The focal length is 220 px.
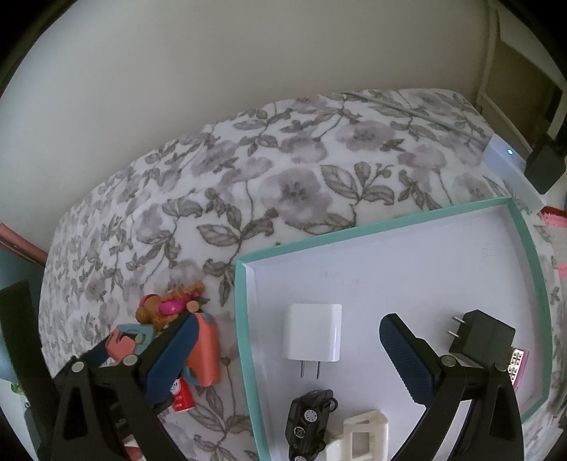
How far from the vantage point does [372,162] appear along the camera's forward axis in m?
0.209

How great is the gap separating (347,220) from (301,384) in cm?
15.3

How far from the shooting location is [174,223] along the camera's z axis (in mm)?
256

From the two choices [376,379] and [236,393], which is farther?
[236,393]

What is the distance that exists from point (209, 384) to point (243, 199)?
192mm

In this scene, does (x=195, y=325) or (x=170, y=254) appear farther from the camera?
(x=170, y=254)

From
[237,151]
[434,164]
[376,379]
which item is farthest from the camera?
[237,151]

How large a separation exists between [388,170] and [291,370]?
0.211 m

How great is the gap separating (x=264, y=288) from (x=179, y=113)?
0.380 m

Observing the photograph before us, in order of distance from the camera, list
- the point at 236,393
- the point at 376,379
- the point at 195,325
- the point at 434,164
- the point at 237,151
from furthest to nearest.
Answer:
the point at 237,151
the point at 434,164
the point at 236,393
the point at 376,379
the point at 195,325

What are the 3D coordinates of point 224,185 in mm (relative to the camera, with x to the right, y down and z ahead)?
(-73, -75, 239)

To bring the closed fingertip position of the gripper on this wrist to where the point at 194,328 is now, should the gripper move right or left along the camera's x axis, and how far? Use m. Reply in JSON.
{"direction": "left", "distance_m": 0.048}

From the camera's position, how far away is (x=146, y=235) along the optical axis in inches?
10.27

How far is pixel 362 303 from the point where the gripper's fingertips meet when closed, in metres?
0.072

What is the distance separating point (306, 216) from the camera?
0.698 feet

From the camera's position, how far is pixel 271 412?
0.151 metres

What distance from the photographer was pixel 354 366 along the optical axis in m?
0.151

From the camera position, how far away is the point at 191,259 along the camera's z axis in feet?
0.751

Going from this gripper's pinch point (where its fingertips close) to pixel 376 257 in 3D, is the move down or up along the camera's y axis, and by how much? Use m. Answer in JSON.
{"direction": "up", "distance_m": 0.030}

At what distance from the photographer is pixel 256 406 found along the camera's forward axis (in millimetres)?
138

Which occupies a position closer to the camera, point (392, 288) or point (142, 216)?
point (392, 288)

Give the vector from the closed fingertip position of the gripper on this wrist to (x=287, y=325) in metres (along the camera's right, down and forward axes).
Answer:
(-0.001, 0.018, 0.023)

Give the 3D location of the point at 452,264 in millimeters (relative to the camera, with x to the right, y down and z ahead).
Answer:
(148, 13, 156)

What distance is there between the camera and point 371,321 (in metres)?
0.161

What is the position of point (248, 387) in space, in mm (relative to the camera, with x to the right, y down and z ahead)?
(-30, 104, 141)

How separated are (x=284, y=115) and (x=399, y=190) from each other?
0.205 m

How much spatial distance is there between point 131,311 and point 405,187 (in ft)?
1.185
